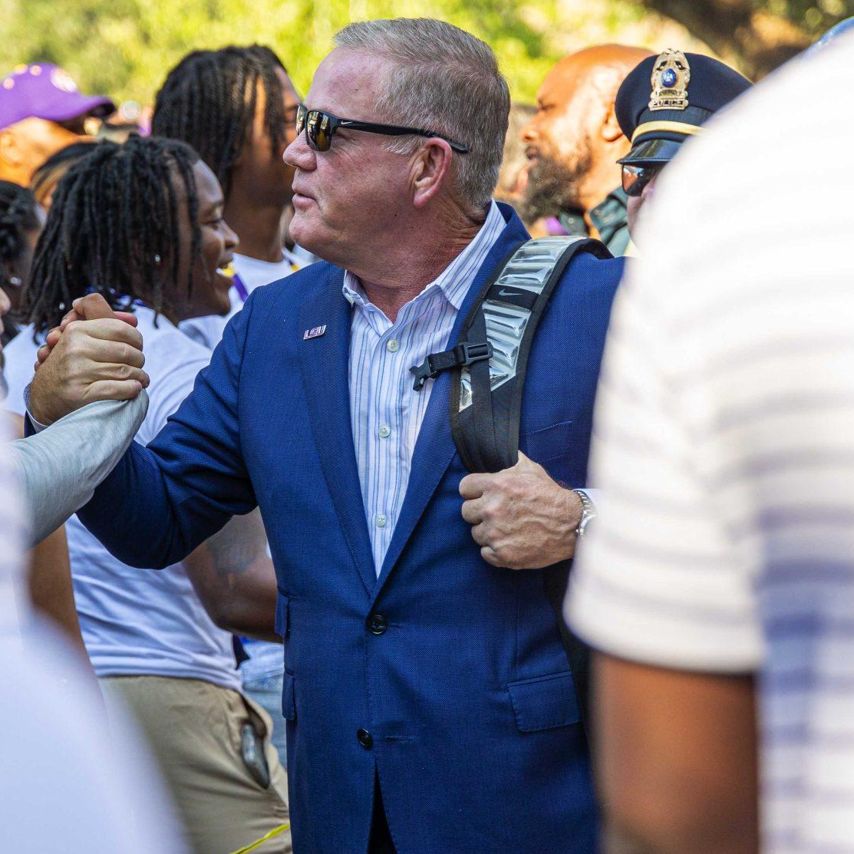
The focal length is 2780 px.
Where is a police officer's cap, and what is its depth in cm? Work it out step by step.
Pixel: (671, 104)
Edges: (618, 161), (728, 64)
Size in the image = sqrt((728 - 618)**2 + (161 - 64)**2) = 147 px
Actual size ~ 17.3 cm
Distance from the camera = focal length * actual size / size in the image = 2780 * 17.3 / 147 = 327.2 cm
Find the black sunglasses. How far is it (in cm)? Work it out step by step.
Pixel: (333, 123)
Edges: (296, 123), (470, 147)
Size in the image = sqrt((470 - 296)**2 + (147 - 123)**2) = 176 px
Actual size ~ 18.5 cm
Distance from the camera = focal length * actual size / size in the image = 2780 * 18.5 / 176 = 292.2 cm
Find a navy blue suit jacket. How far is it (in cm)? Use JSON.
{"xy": [396, 618], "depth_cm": 267.8}
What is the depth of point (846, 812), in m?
1.713
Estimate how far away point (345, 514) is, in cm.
271.1
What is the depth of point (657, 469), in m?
1.749
